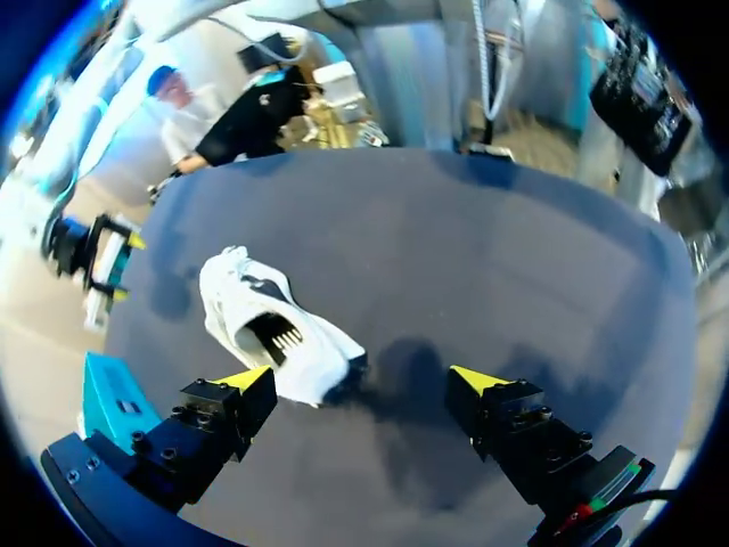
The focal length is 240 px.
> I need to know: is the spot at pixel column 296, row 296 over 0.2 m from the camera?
Yes
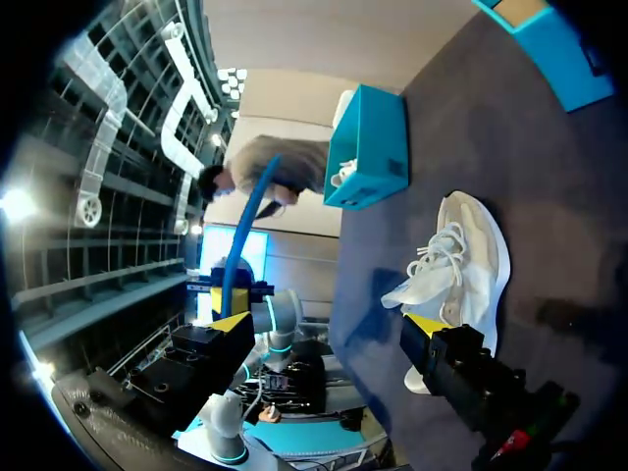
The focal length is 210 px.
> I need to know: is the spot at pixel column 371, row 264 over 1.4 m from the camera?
No
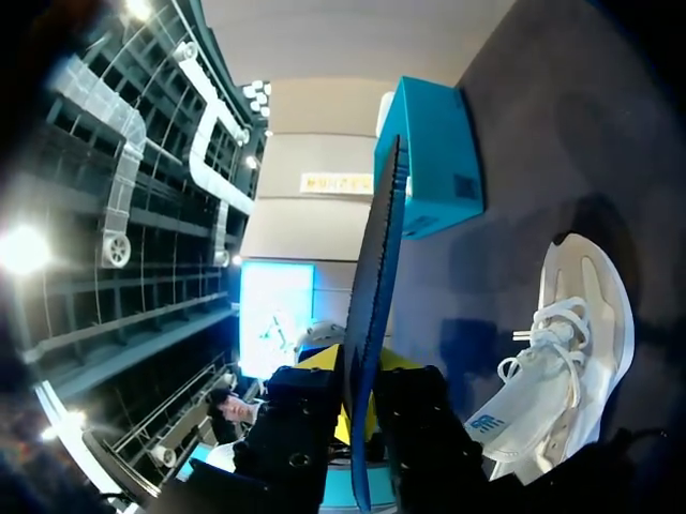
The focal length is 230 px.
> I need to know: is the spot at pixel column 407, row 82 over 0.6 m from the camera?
No
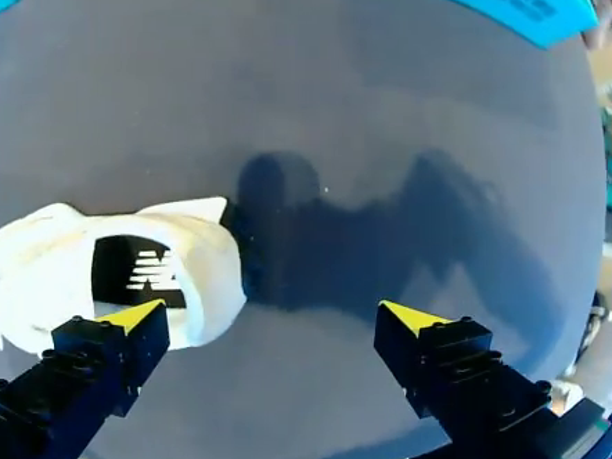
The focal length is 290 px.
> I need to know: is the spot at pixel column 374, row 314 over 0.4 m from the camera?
No
